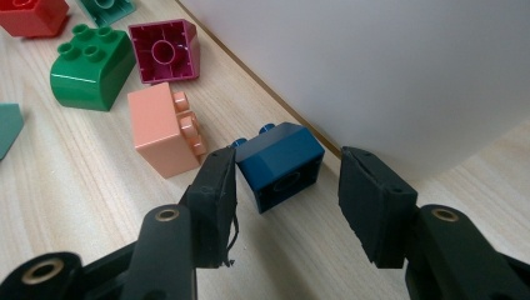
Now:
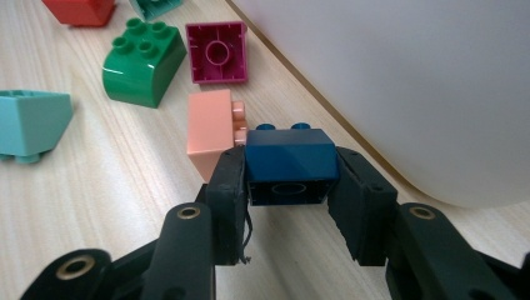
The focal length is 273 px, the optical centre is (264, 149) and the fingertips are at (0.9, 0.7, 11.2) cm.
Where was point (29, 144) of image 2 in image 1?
out of view
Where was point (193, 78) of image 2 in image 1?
[141, 78]
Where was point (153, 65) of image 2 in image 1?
[99, 68]
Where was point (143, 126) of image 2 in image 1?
[94, 130]
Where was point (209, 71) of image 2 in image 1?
[159, 72]
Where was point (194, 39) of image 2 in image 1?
[138, 40]
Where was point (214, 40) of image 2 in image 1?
[158, 40]
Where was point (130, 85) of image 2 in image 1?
[78, 90]
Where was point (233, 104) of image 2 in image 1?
[173, 95]
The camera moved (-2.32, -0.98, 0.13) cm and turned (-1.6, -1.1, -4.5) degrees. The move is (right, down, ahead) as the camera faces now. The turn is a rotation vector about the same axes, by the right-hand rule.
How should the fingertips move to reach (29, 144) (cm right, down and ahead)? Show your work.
Same point in image 1: out of view, so can't triangulate
Depth by eye ≈ 13.4 cm
Right of the camera ≈ -11.7 cm
Down from the camera ≈ -0.3 cm
Offset = (right, down, depth) - fingertips = (-11.7, -0.3, 13.4) - (0.9, 0.7, 11.2) = (-12.6, -1.0, 2.2) cm
Would the fingertips close on that exact spot? no
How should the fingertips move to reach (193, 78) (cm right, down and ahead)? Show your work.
Same point in image 1: (141, 78)
Lens distortion: small
With the camera's turn undone = (141, 78) rotated by (1.6, 1.1, 4.5) degrees = (152, 61)
Parallax in x = 152 - 193 = -41 px
Pixels from centre = 152 - 264 = -112 px
Depth = (focal length × move right - pixels from centre × move ahead) / parallax = (273 × (-2.32) - (-112) × 0.13) / (-41) = (-633.36 - (-14.56)) / (-41) = -618.8 / (-41) = 15.1 cm
Right of the camera = (x - centre x) × depth / focal length = (193 - 264) × 15.1 / 273 = -3.9 cm
Down from the camera = (y - centre y) × depth / focal length = (78 - 149) × 15.1 / 273 = -3.9 cm
Offset = (right, down, depth) - fingertips = (-3.9, -3.9, 15.1) - (0.9, 0.7, 11.2) = (-4.8, -4.6, 3.9) cm
Would the fingertips close on that exact spot? no
